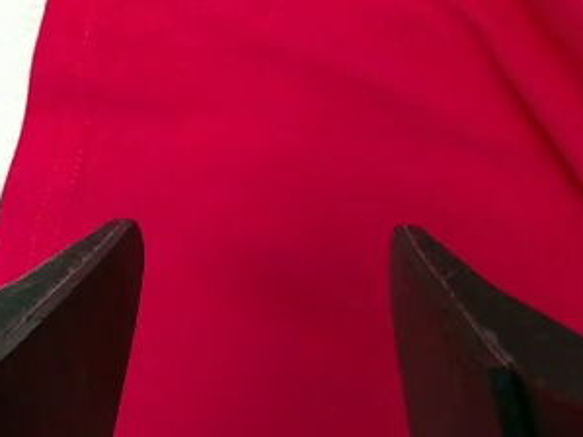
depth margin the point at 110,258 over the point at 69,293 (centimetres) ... 2.4
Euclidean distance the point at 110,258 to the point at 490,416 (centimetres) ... 7.2
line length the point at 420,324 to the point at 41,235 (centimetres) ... 15.1
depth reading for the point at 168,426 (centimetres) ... 23.6
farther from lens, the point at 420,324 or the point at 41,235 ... point at 41,235
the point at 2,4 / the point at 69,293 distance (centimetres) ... 16.2
